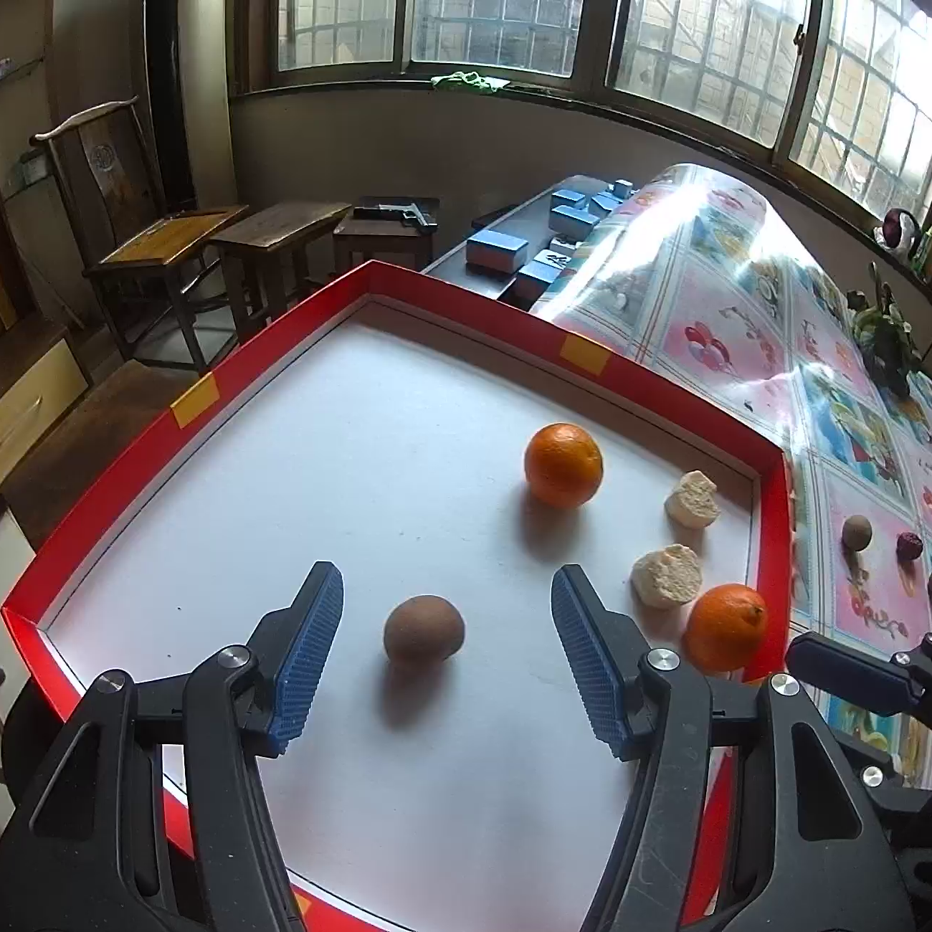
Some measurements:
I'd like the distance from the camera to the red tray. I need it in centimeters. Return JSON. -> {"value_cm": 20.1}
Estimate the brown fruit's real width, not how big it looks in the image. I need it in centimeters. Return JSON. -> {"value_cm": 2.4}
Tell me the distance from the viewpoint to the brown fruit. I need it in centimeters. Return JSON. -> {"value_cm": 12.3}
